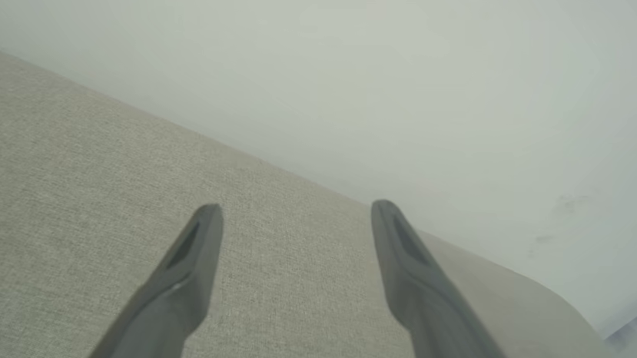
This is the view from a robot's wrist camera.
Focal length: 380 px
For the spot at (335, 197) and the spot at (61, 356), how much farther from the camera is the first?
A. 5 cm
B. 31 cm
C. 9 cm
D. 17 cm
B. 31 cm
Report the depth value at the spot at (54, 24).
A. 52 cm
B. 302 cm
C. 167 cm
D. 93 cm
A. 52 cm
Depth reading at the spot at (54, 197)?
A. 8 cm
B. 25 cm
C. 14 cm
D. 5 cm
B. 25 cm
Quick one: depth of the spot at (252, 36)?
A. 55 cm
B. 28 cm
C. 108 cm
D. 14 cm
A. 55 cm
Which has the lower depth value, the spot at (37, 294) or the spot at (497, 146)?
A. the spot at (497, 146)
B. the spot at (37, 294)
B. the spot at (37, 294)
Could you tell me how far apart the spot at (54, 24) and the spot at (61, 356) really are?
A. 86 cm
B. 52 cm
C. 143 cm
B. 52 cm
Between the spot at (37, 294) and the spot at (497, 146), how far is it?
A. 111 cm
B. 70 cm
B. 70 cm
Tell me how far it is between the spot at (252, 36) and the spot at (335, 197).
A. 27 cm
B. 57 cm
A. 27 cm
